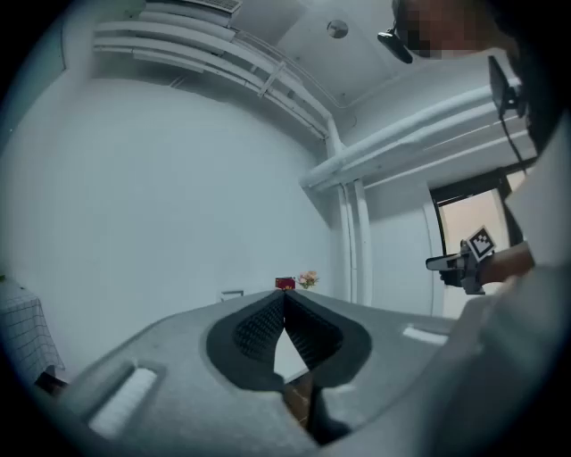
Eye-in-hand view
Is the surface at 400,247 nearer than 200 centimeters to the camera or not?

yes

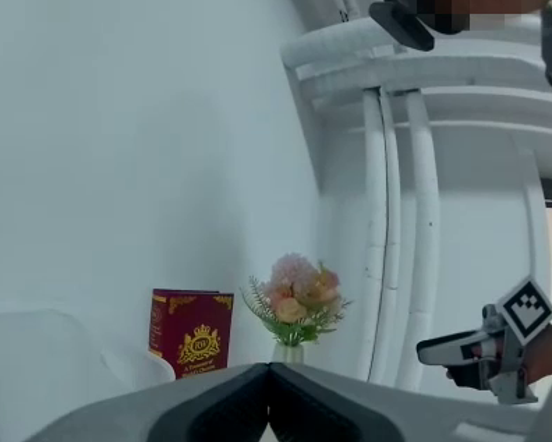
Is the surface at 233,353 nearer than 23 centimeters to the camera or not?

no

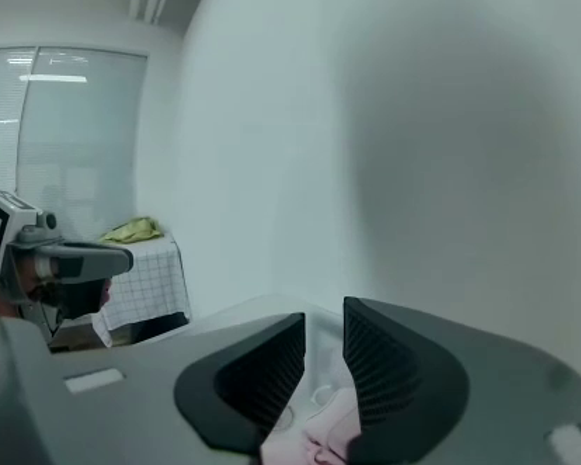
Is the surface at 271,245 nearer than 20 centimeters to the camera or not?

no

